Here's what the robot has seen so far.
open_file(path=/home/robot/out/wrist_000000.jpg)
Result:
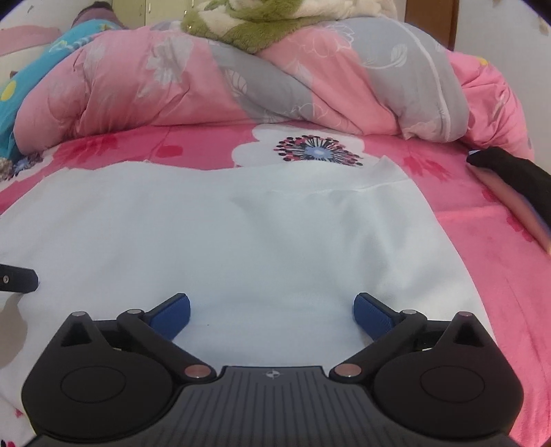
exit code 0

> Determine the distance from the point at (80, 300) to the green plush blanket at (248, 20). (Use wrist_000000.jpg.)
Roughly 18.0 inches.
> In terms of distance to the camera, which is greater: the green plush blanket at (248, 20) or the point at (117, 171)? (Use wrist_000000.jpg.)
The green plush blanket at (248, 20).
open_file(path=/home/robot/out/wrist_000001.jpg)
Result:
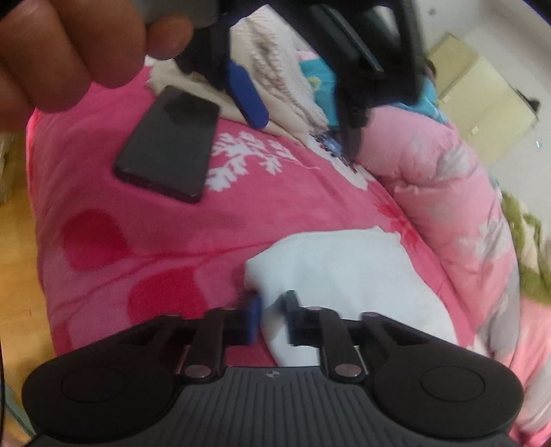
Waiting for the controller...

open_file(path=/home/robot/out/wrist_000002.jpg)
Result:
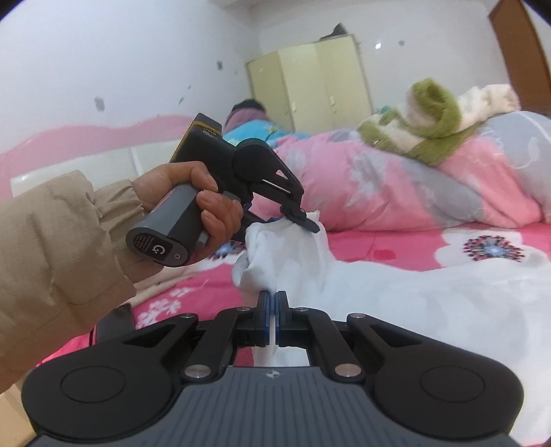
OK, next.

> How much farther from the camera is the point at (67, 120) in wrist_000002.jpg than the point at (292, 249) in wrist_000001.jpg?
24.4 inches.
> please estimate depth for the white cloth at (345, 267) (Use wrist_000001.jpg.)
Roughly 8.4 inches.
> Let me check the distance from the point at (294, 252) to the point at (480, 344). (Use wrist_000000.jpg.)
Roughly 5.3 inches.
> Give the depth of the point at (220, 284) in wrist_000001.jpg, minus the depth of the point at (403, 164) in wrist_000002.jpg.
-12.9 inches.
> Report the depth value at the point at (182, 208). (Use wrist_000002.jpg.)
Roughly 7.6 inches.
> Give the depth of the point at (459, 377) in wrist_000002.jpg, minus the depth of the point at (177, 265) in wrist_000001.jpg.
-4.1 inches.
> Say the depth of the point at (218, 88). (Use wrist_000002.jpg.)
Roughly 70.6 inches.
